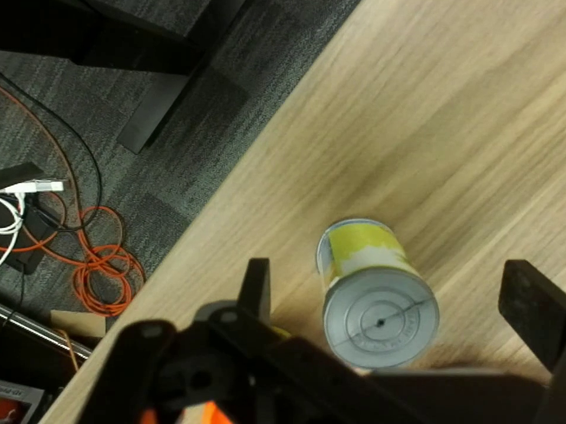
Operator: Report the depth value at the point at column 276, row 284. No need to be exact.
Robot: 0.23 meters
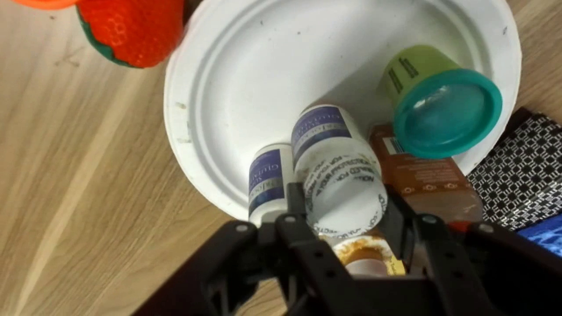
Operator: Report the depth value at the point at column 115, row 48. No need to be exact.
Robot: 0.15 meters
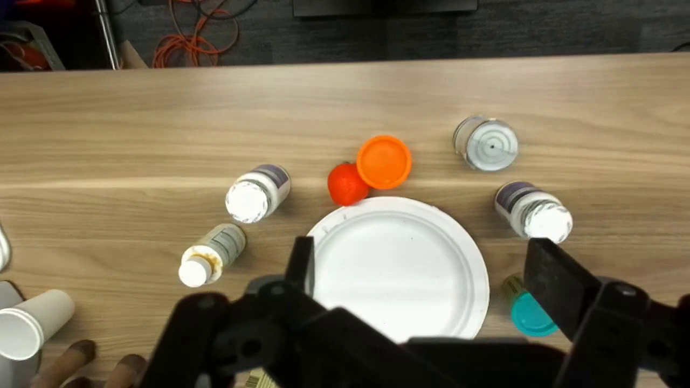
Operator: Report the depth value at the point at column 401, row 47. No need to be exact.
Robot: 1.40 meters
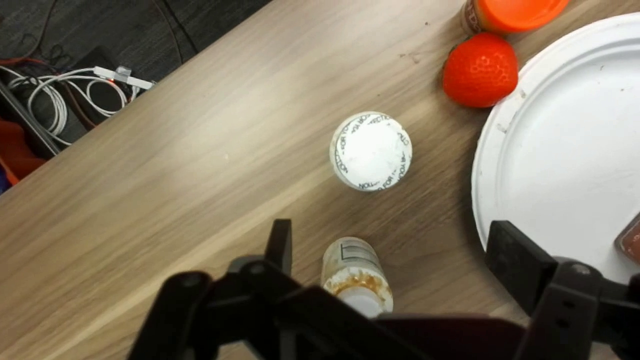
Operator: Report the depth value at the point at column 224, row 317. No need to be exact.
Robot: 0.11 meters
